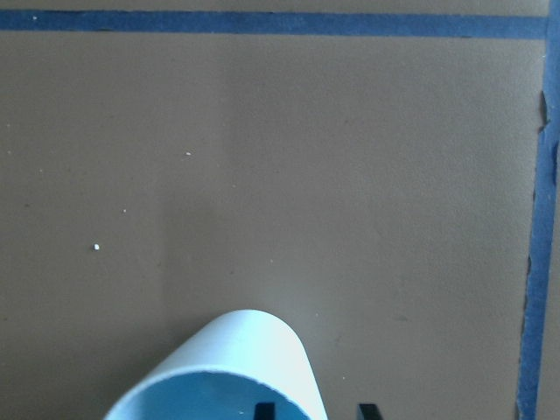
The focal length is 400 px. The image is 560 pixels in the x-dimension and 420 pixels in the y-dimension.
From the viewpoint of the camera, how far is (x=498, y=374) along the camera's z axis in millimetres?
199

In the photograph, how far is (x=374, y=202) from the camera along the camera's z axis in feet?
0.638

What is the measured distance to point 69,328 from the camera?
0.207 m

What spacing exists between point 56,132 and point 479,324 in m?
0.228

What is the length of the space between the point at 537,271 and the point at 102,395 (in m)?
0.226

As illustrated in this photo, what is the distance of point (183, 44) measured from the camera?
0.631 ft

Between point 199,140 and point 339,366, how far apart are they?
0.131 m

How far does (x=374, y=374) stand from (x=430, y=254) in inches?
2.59

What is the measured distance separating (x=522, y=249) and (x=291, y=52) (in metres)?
0.145

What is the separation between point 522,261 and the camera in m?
0.193

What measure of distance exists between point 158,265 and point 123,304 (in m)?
0.027

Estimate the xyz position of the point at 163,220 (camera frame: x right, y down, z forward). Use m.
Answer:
(-0.058, 0.006, 0.200)

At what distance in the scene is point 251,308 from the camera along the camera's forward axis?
202 mm

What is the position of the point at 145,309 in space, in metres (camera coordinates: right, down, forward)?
(-0.068, 0.051, 0.204)

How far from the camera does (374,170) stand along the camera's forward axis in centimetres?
19.3

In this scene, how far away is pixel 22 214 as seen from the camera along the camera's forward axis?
0.203 metres

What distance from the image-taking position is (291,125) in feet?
0.634

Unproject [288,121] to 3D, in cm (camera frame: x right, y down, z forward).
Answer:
(0.3, -4.2, 19.3)
